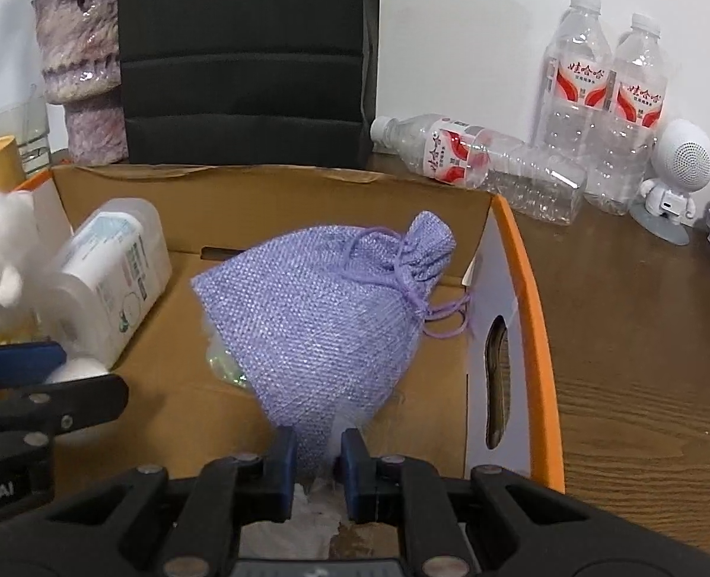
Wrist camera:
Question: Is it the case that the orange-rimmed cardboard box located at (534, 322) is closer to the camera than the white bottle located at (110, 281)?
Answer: yes

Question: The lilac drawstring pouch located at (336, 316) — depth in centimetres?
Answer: 18.6 cm

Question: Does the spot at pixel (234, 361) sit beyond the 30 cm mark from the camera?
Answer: no

